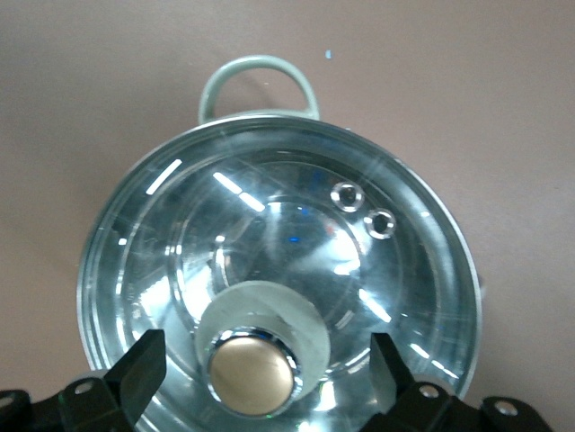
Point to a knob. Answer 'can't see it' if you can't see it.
<253, 376>
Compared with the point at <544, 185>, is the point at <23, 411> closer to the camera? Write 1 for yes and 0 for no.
1
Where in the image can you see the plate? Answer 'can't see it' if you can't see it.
can't see it
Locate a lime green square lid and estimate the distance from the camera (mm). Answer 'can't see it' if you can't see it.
can't see it
